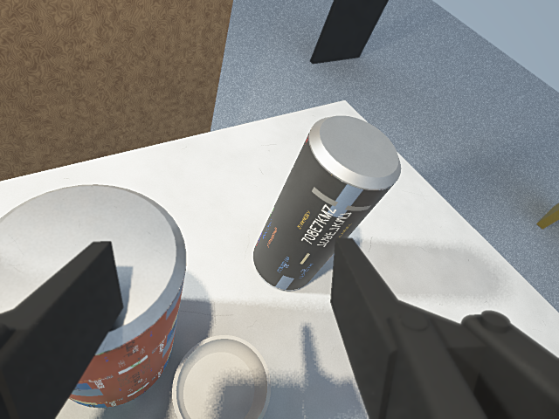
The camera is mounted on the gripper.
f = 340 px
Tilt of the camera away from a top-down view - 40°
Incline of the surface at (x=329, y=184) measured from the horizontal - 90°
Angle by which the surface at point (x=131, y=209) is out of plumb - 90°
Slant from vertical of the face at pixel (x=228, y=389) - 90°
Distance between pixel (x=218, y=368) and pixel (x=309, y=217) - 11 centimeters
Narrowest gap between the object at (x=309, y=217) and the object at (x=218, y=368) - 5 centimeters
